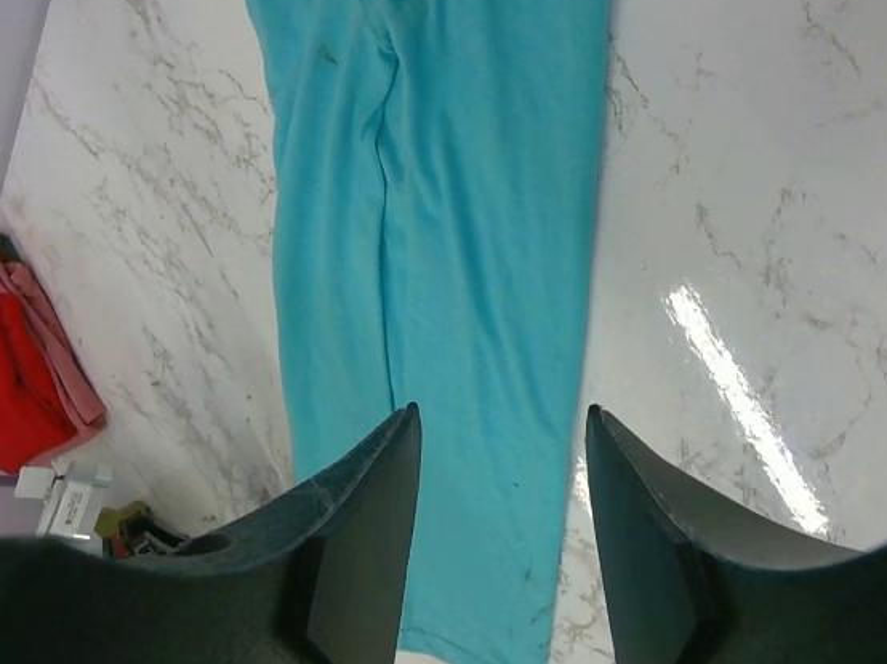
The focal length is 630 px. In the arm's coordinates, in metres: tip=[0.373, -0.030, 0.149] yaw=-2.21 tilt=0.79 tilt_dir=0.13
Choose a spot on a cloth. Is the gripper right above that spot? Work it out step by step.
Cloth: at (436, 77)
Going straight down, the gripper lands at: (693, 297)
Error right in the image ≈ -0.122 m
Error up in the image ≈ 0.087 m
Image right, in the arm's axes = (cos(yaw), sin(yaw)) = (cos(-2.21), sin(-2.21)) = (-0.597, -0.803)
Image up, in the arm's axes = (-sin(yaw), cos(yaw)) = (0.803, -0.597)
Move = error right * image right + error up * image up = -0.122 * (-0.597, -0.803) + 0.087 * (0.803, -0.597) = (0.143, 0.046) m
Goal = tip + move = (0.373, -0.030) + (0.143, 0.046) = (0.516, 0.016) m
Length of the move = sqrt(0.143^2 + 0.046^2) = 0.150 m
Lined up (within 0.02 m)? 0.150 >= 0.02, so no
